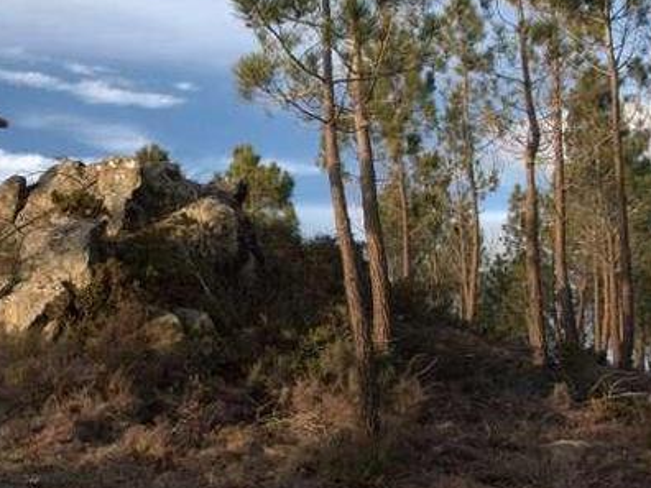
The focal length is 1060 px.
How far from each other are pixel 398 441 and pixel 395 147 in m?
16.4

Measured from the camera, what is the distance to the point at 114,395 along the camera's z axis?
1178cm

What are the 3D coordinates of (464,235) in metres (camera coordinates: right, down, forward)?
(4.08, -0.25, 32.19)

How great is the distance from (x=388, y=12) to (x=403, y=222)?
42.8 feet

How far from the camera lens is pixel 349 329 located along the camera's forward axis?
13942mm

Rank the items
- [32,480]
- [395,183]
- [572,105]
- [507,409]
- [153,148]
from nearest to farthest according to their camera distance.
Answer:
1. [32,480]
2. [507,409]
3. [153,148]
4. [572,105]
5. [395,183]

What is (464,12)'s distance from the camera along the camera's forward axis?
18.0 meters

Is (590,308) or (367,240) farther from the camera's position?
(590,308)

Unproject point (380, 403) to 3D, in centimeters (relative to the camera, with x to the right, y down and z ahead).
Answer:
(62, 182, 1233)

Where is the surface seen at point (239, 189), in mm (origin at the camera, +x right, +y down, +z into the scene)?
(-1413, -884, 17246)

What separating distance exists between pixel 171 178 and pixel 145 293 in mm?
3338

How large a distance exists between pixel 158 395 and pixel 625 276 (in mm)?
10419

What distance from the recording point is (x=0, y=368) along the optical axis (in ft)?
39.6

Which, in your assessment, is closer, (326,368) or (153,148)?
(326,368)

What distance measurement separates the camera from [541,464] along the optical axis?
11544 millimetres

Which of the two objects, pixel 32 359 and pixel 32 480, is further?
pixel 32 359

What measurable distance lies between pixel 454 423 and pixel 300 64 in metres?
4.63

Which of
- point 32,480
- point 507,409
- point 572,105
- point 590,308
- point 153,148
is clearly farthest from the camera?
point 590,308

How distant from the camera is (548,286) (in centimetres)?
4818

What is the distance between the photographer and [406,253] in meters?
25.2

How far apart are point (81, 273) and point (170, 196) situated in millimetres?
3005

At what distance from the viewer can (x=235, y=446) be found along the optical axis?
435 inches

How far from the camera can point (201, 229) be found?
15129mm
